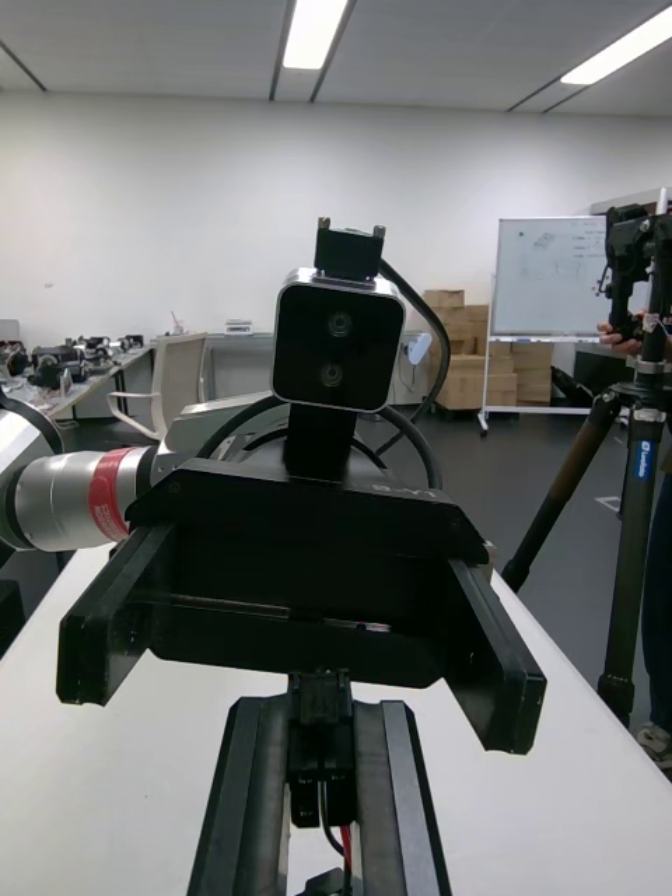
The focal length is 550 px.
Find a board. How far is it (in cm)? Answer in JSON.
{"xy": [539, 275], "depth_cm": 431.5}
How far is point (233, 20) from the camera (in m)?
3.402
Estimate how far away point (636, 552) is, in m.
0.861
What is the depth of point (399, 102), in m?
4.683
